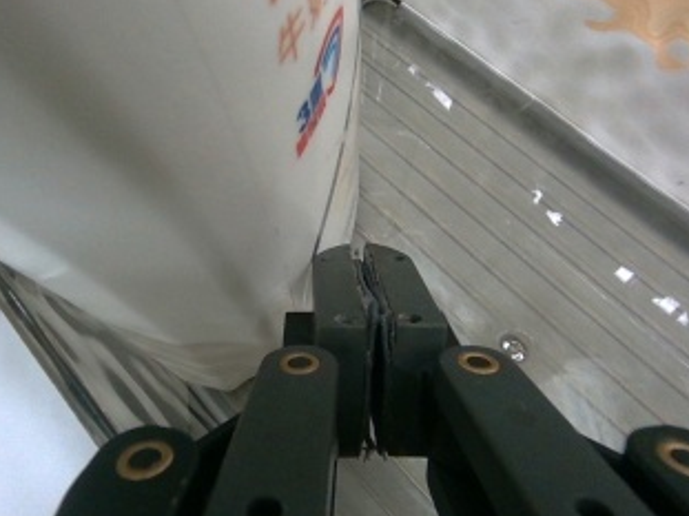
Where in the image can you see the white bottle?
(125, 158)

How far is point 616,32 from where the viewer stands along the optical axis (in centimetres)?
13.7

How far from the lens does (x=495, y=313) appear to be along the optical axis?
14.7 centimetres

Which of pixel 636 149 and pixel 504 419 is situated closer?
pixel 504 419

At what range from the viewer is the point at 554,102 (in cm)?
16.8

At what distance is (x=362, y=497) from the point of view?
0.424 feet

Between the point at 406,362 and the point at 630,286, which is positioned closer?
the point at 406,362

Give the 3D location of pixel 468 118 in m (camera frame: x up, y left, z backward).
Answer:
(0.049, -0.043, -0.171)

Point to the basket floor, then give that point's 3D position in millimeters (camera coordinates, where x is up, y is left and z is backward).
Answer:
(557,246), at (3, -66, -154)

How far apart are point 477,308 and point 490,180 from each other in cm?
4.5

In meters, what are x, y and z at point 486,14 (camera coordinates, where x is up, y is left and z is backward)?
(0.082, -0.048, -0.165)

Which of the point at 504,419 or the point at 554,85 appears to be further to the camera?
the point at 554,85

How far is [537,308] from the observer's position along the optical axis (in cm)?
14.7

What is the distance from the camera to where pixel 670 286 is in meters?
0.15

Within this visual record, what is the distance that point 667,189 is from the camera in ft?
0.52

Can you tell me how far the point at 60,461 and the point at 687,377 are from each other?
179 mm

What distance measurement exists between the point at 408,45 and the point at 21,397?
0.583 ft

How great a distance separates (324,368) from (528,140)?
0.429ft

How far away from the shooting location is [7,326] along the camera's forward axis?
14.5 cm
